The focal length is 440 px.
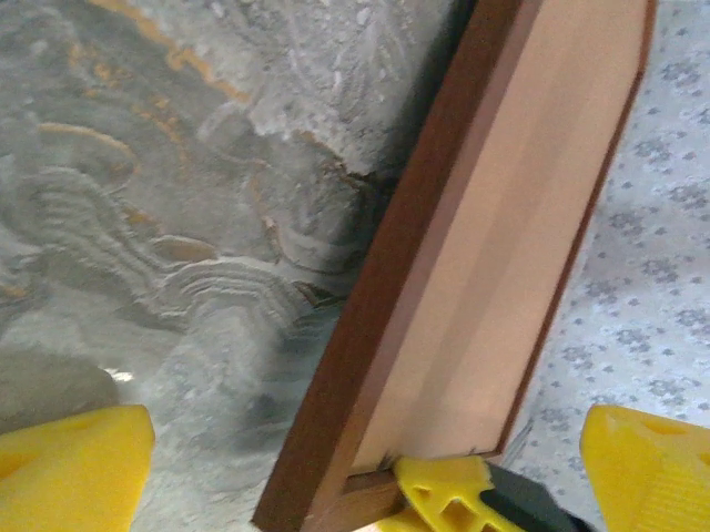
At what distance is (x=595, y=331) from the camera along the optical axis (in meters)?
0.693

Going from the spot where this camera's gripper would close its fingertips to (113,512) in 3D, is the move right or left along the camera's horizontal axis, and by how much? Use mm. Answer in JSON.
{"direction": "left", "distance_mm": 48}

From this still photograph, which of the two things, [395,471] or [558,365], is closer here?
[395,471]

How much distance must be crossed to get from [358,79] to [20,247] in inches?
3.61

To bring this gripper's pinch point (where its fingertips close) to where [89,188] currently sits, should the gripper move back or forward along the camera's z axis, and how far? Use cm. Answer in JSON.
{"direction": "back", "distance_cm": 1.7}

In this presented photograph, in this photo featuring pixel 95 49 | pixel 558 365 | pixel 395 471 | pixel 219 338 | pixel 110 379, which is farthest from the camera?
pixel 558 365

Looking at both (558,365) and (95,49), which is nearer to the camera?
(95,49)

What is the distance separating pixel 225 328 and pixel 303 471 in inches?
1.68

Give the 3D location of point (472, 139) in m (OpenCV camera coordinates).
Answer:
(0.033, -0.038, 0.128)

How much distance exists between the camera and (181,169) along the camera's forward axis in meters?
0.089

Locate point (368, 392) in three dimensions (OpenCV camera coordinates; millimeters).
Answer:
(2, 35, 120)

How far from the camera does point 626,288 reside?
66.7 centimetres

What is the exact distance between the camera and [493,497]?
0.150m

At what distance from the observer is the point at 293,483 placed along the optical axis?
114 millimetres

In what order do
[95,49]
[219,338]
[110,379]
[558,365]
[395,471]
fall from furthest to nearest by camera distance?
[558,365]
[395,471]
[219,338]
[110,379]
[95,49]

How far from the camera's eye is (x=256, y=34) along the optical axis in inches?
3.66

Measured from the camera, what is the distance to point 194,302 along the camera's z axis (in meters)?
0.102

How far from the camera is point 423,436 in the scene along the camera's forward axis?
0.194m

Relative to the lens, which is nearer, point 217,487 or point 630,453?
point 630,453

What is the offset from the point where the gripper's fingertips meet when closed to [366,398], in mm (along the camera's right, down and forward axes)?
(0, 1, 27)

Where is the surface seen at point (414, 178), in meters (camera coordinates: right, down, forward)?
(0.016, -0.026, 0.128)

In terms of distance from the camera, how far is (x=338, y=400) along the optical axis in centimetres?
11.6

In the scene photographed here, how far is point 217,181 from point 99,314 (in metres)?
0.037

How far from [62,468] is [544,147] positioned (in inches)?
9.37

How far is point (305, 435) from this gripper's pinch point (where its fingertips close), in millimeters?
30

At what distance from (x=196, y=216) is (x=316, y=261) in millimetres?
46

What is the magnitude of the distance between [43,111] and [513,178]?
0.183m
